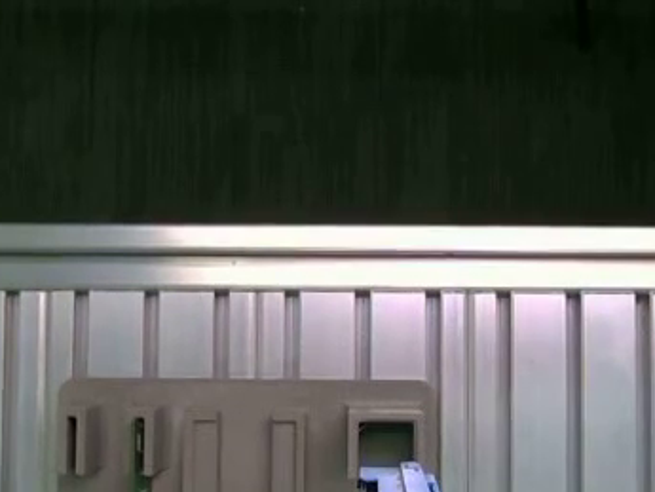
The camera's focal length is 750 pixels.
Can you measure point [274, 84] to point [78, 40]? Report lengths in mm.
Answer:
336
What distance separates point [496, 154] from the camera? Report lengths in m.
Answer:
1.247
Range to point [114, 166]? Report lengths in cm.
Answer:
127.7
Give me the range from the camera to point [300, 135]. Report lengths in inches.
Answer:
49.9
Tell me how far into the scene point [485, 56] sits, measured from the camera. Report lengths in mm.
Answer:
1267
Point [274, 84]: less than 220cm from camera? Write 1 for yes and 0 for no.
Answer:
1
